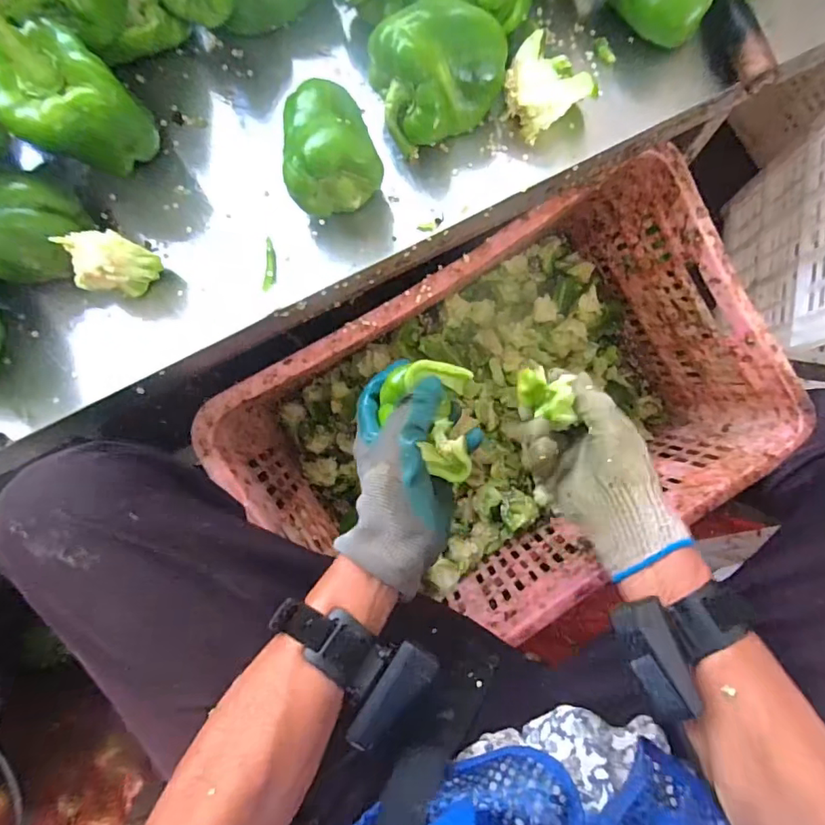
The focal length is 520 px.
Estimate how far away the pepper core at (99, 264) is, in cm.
38.0
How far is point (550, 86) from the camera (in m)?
0.388
